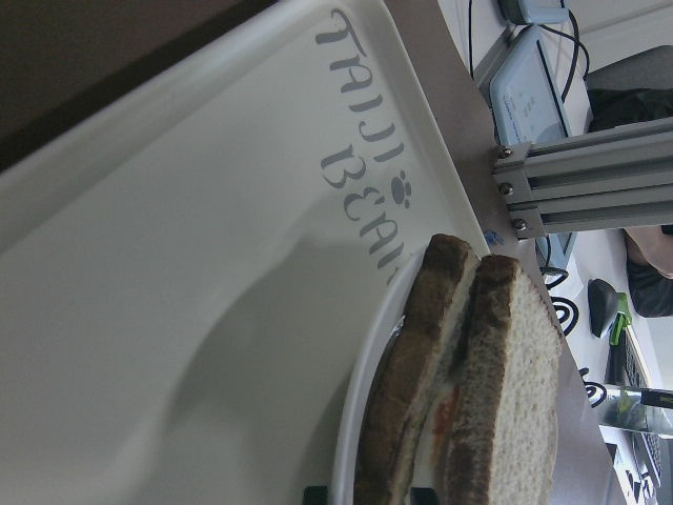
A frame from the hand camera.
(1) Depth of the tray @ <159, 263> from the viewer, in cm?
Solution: 16.0 cm
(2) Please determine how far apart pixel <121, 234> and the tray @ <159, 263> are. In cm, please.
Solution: 1.5 cm
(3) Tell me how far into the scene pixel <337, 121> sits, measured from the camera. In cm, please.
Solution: 23.0 cm
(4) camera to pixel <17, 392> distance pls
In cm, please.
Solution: 12.8 cm
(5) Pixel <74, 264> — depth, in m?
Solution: 0.140 m
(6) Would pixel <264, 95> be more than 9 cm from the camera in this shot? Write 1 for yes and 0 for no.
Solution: 1
